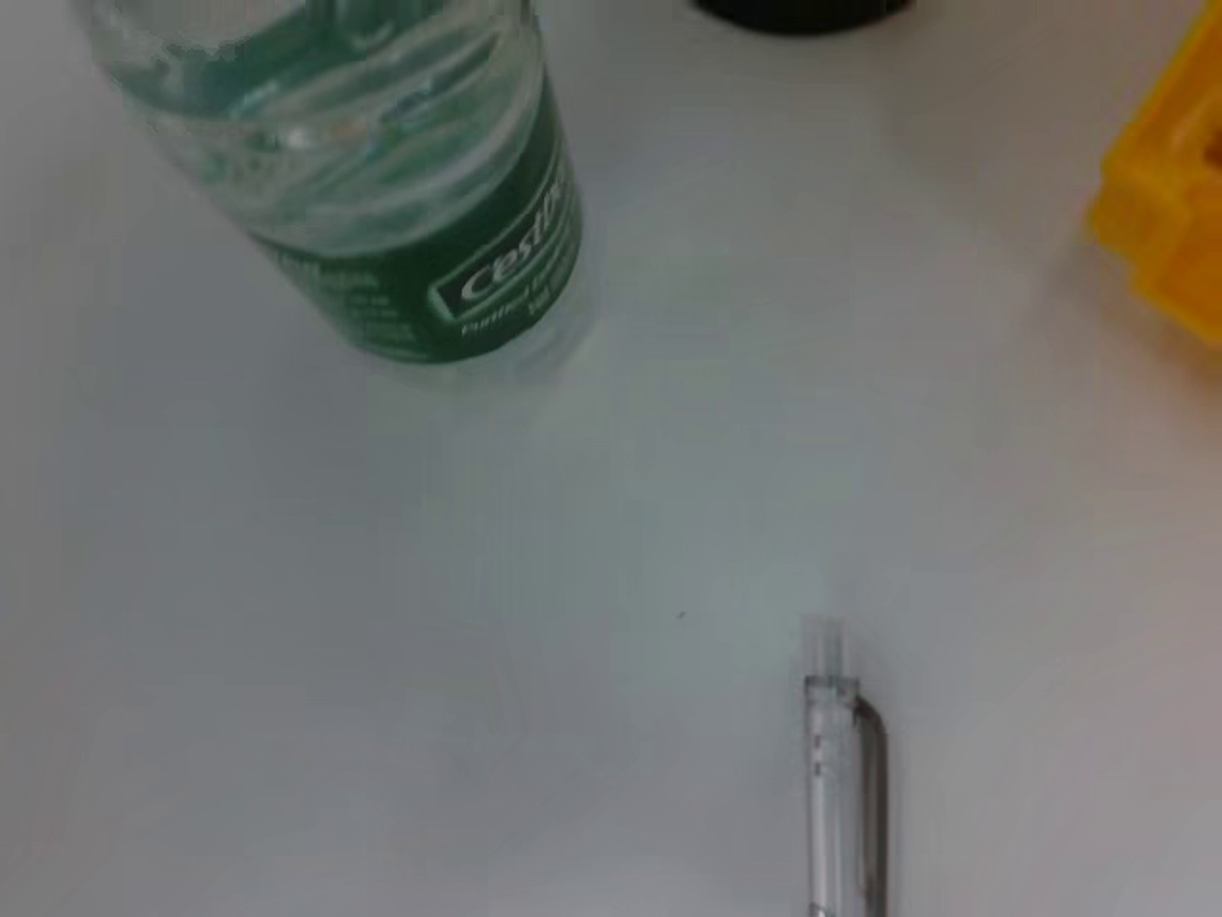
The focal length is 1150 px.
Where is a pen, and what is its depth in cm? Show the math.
Position in the image: (844, 801)
Endpoints: (805, 769), (889, 768)
Size in the image = sqrt((889 - 805)^2 + (769 - 768)^2) = 84 px
True size ≈ 1.7 cm
Distance from the camera = focal length * true size / size in the image = 1150 * 1.7 / 84 = 23.3 cm
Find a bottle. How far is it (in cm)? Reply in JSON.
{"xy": [380, 170], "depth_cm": 16.9}
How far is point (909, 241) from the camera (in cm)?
26.3
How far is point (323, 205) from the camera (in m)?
0.172
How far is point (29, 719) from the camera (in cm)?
25.5
